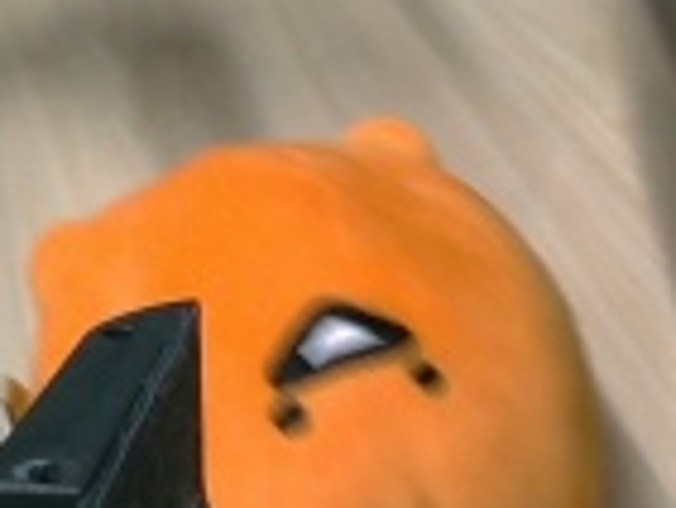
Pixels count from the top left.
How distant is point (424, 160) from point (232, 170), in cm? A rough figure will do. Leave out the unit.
6
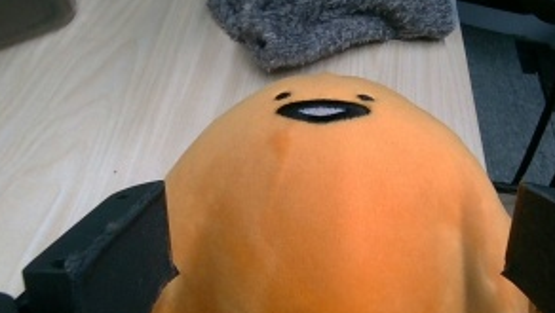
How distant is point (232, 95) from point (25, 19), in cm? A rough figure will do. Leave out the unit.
15
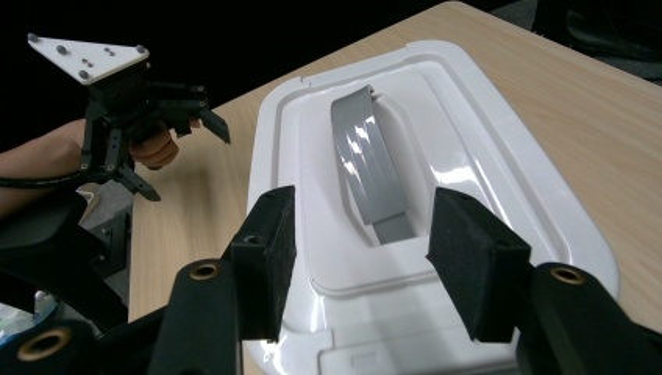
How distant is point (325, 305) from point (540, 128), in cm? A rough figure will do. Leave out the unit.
32
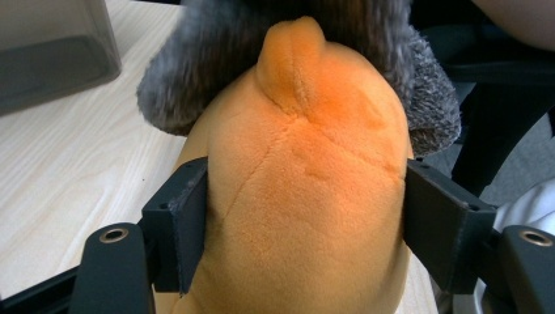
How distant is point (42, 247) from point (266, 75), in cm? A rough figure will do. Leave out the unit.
19
